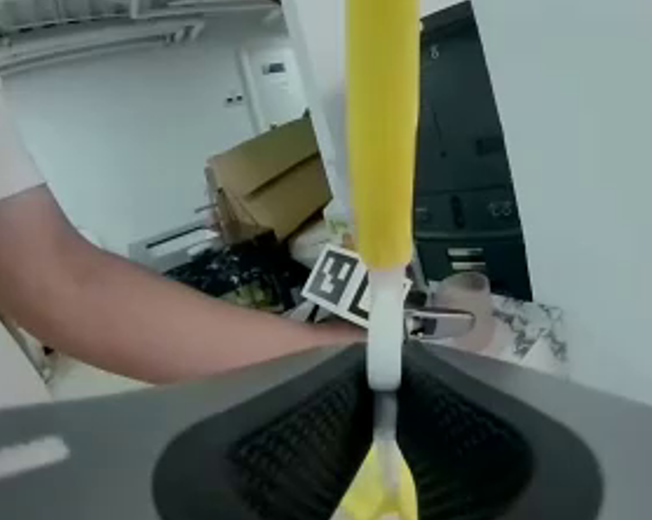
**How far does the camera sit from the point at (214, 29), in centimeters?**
Roughly 334 cm.

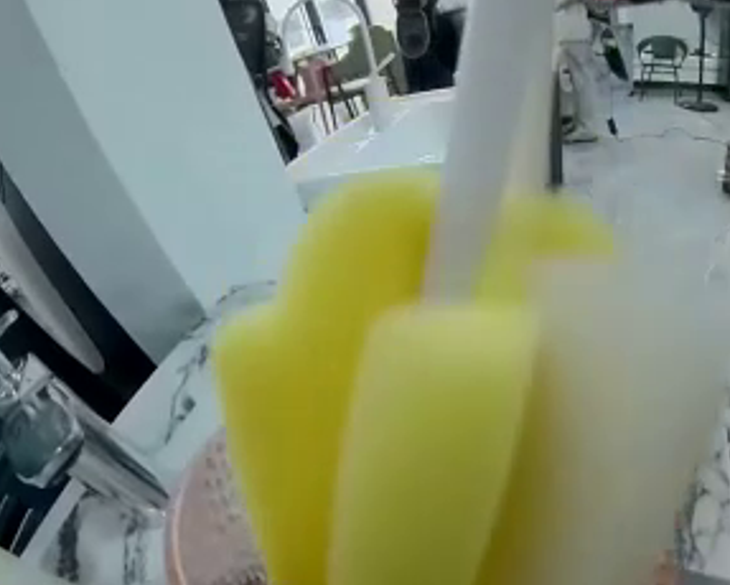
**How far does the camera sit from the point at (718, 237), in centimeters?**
Roughly 146 cm.

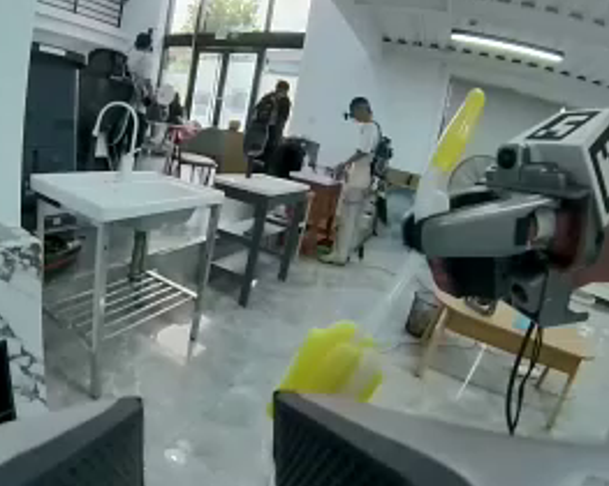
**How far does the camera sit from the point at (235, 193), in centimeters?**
Roughly 205 cm.

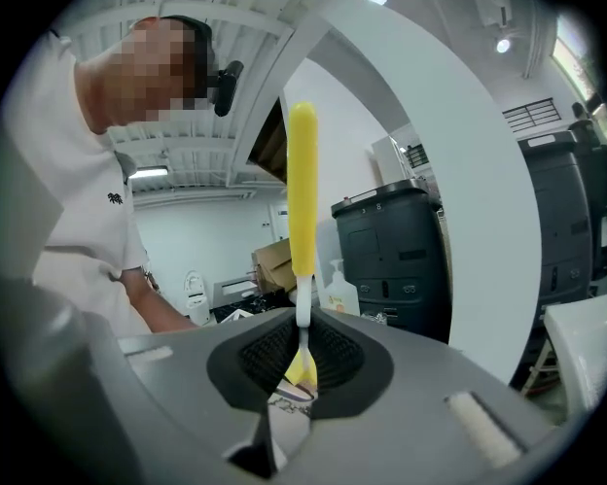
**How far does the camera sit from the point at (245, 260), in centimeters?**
Roughly 341 cm.

